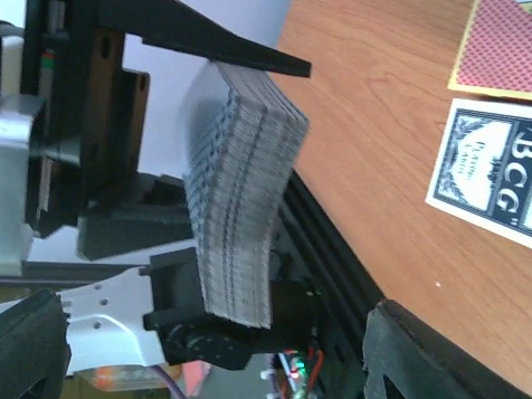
[request] How far forward is the card located at (503, 164), measured from the fingertips along where the gripper points? A rough figure will do.
[reply] approximately 126 mm
[request] Looking at the gripper, is the card located at (503, 164) off to its left or its right?
[reply] right
